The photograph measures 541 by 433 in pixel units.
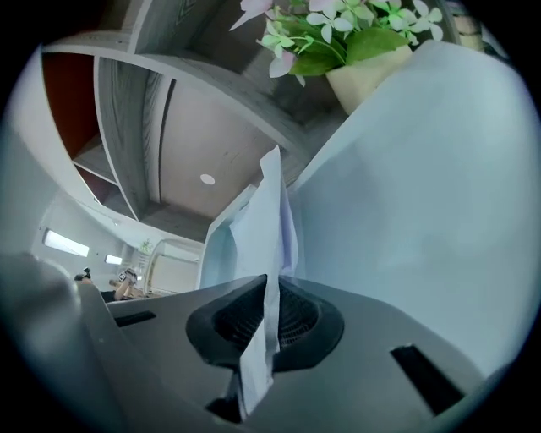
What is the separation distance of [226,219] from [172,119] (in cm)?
26.9

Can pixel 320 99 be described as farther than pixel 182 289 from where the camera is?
No

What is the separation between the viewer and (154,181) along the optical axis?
37.9 centimetres

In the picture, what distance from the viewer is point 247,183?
397mm

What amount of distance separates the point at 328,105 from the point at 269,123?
161mm

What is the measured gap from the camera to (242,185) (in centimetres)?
40.9

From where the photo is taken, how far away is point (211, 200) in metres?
0.488

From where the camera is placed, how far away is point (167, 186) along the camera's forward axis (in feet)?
1.358

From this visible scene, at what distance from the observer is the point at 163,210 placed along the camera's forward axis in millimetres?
509

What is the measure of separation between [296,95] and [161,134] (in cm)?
33.0

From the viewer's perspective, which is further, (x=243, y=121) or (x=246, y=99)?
(x=243, y=121)

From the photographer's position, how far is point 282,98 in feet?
0.605

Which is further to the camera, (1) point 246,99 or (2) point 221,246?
(2) point 221,246

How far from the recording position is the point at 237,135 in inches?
10.19

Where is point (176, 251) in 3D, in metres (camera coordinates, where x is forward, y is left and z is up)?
(1.349, 1.184, -0.476)

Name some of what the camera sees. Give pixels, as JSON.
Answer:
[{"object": "sheet", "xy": [266, 227]}]

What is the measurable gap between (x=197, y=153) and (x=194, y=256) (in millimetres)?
1556

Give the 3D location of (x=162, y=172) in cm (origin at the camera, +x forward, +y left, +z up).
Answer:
(34.9, 37.1, 14.2)
